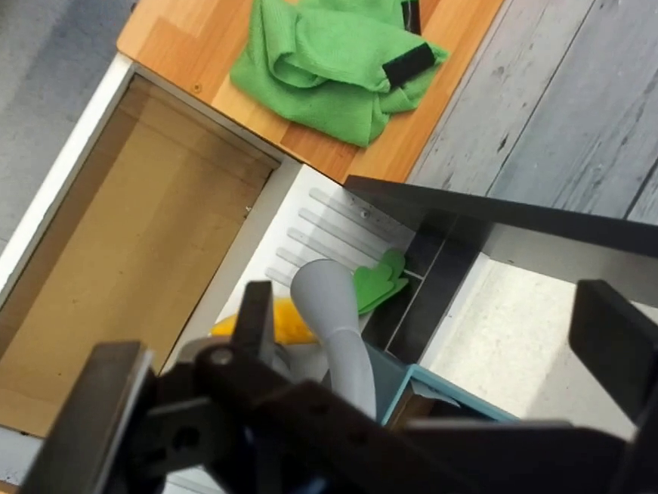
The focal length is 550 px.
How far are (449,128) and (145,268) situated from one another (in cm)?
29.7

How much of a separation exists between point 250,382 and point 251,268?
34.0 centimetres

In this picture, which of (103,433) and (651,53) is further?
(651,53)

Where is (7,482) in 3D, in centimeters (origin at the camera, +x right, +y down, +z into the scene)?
(-24.4, 17.8, 42.6)

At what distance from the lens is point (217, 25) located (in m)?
0.405

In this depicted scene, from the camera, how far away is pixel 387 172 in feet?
1.500

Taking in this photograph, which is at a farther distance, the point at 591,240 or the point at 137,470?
the point at 591,240

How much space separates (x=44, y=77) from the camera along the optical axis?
2.905 feet

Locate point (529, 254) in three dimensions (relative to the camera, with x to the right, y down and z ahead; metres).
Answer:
(0.107, 0.004, 0.296)

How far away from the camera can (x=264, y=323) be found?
130mm

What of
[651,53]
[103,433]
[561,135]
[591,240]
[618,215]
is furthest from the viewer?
[561,135]

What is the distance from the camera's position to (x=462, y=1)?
451mm

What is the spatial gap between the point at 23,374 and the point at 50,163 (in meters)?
0.524

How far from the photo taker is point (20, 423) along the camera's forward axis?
488 millimetres

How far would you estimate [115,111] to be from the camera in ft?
1.561

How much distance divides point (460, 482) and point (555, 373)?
0.336m

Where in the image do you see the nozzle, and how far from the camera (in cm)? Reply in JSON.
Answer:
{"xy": [330, 302], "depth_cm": 29.9}

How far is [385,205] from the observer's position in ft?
1.354
